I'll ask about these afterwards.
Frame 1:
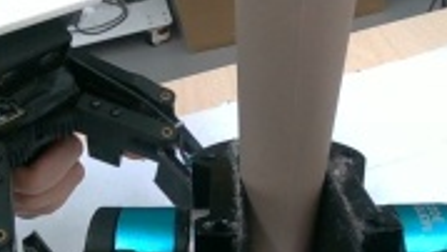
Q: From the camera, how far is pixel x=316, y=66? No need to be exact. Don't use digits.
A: seventy-three millimetres
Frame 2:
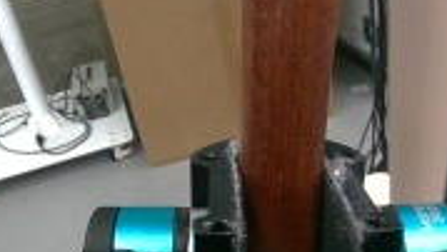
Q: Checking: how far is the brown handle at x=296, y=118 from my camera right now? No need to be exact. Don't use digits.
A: eighty-two millimetres
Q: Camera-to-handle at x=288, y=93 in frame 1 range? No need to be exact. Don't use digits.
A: seventy-six millimetres
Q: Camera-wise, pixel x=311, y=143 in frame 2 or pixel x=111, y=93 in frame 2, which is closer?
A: pixel x=311, y=143 in frame 2
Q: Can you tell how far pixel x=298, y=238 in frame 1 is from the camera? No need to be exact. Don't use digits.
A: ninety-three millimetres
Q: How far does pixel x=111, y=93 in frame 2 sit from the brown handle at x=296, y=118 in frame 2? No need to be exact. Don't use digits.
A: two thousand two hundred fifty-eight millimetres
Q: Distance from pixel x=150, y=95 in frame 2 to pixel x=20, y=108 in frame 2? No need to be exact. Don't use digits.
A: eight hundred seventy-two millimetres
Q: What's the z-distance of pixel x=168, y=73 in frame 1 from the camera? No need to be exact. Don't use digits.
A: one thousand eight hundred fifty-four millimetres
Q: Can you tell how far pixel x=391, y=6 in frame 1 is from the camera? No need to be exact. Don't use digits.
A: two thousand four millimetres
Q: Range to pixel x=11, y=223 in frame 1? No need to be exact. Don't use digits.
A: two hundred seventeen millimetres
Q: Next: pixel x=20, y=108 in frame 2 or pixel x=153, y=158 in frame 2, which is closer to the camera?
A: pixel x=153, y=158 in frame 2
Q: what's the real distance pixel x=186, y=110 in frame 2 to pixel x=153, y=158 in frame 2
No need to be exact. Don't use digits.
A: two hundred nineteen millimetres
